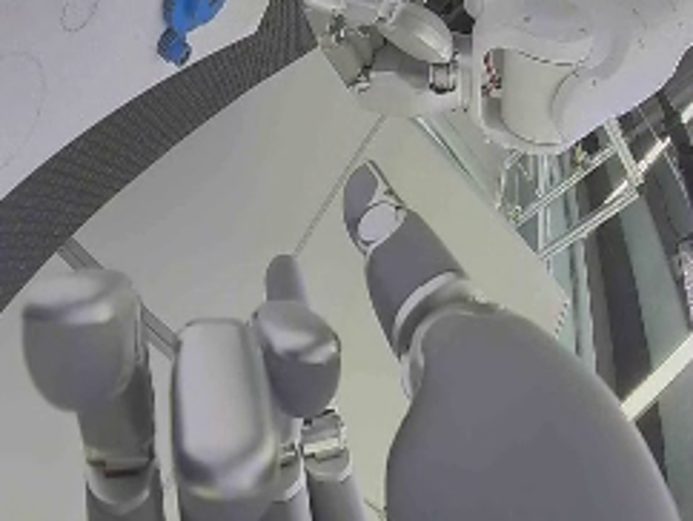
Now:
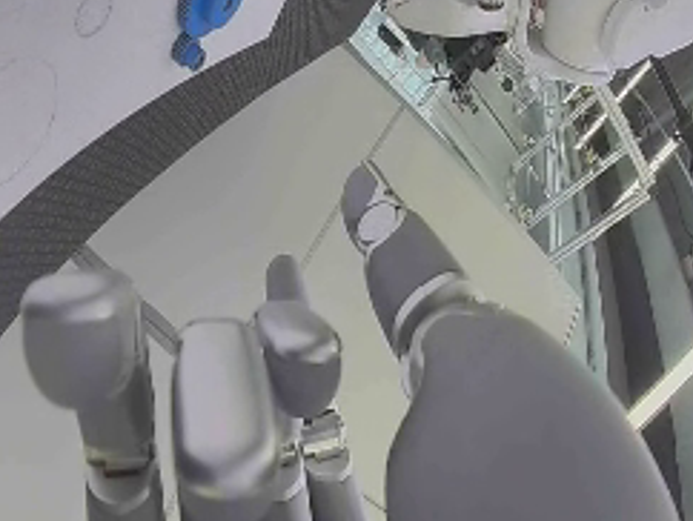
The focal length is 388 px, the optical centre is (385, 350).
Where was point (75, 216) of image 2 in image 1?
[62, 210]
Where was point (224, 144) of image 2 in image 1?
[213, 138]
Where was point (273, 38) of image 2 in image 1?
[260, 34]
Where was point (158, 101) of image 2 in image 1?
[145, 96]
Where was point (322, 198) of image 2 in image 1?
[313, 191]
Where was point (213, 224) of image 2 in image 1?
[201, 219]
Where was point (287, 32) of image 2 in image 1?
[274, 28]
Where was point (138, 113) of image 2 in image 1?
[125, 107]
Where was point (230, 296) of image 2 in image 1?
[223, 290]
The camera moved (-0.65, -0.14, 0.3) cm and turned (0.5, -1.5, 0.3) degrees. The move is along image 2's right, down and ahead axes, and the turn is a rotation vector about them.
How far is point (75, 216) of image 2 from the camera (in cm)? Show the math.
Match in image 1: (62, 210)
Lens distortion: too large to triangulate
Depth ≈ 25.6 cm
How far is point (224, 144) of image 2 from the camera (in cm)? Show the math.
Match in image 1: (213, 138)
Lens distortion: too large to triangulate
Depth ≈ 114.9 cm
